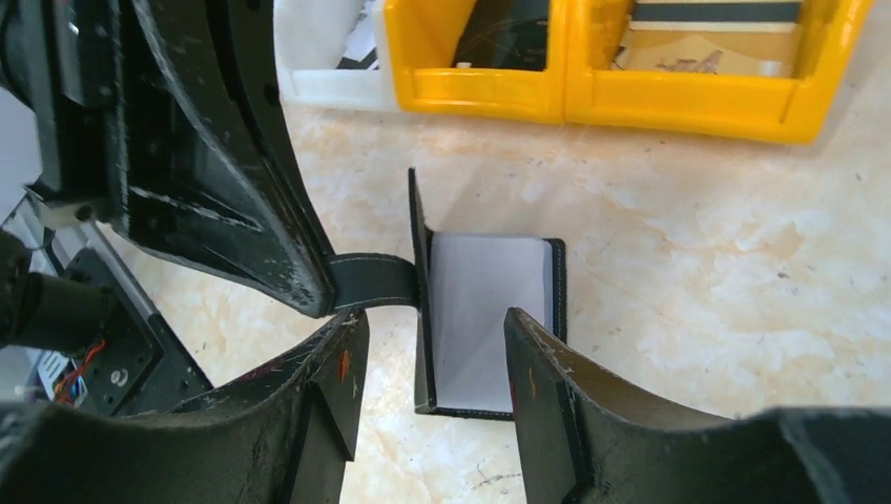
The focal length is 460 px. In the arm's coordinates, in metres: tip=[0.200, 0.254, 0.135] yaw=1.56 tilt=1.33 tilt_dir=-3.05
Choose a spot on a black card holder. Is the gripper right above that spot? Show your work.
Black card holder: pixel (499, 415)
Going straight down, the gripper lands at: (527, 379)
Error right in the image: about -0.016 m
Error up in the image: about -0.018 m
Image right, in the arm's axes = (cos(yaw), sin(yaw)) = (cos(1.56), sin(1.56)) = (0.011, 1.000)
Image up, in the arm's axes = (-sin(yaw), cos(yaw)) = (-1.000, 0.011)
Move = error right * image right + error up * image up = -0.016 * (0.011, 1.000) + (-0.018) * (-1.000, 0.011) = (0.018, -0.016) m
Target = tip + move = (0.200, 0.254) + (0.018, -0.016) = (0.218, 0.238) m
Length of the move = sqrt(0.018^2 + (-0.016)^2) = 0.024 m
Lined up (within 0.02 m)? 0.024 >= 0.02, so no
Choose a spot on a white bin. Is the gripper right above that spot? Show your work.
White bin: pixel (313, 21)
Going straight down, the gripper lands at: (527, 379)
Error right in the image: about -0.141 m
Error up in the image: about 0.291 m
Image right, in the arm's axes = (cos(yaw), sin(yaw)) = (cos(1.56), sin(1.56)) = (0.011, 1.000)
Image up, in the arm's axes = (-sin(yaw), cos(yaw)) = (-1.000, 0.011)
Move = error right * image right + error up * image up = -0.141 * (0.011, 1.000) + 0.291 * (-1.000, 0.011) = (-0.293, -0.138) m
Target = tip + move = (0.200, 0.254) + (-0.293, -0.138) = (-0.093, 0.116) m
Length of the move = sqrt((-0.293)^2 + (-0.138)^2) = 0.324 m
Lined up (within 0.02 m)? 0.324 >= 0.02, so no
